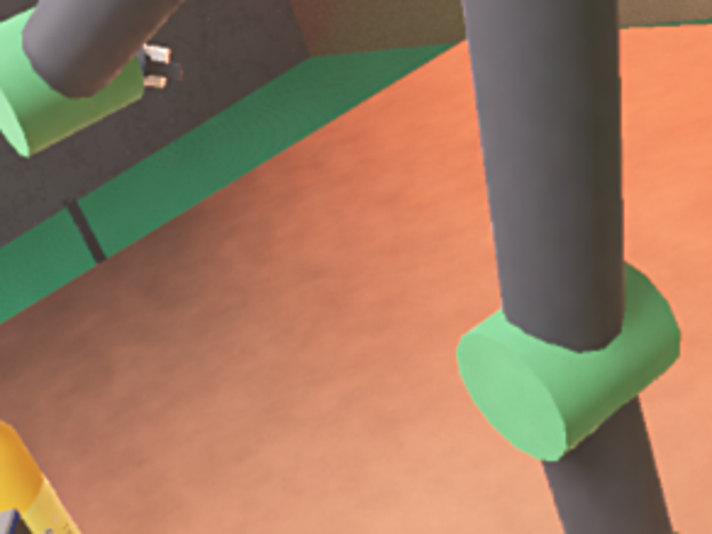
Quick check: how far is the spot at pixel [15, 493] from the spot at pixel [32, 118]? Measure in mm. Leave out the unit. 233
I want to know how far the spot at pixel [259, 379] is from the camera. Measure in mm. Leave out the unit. 923
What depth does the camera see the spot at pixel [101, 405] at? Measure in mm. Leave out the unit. 986
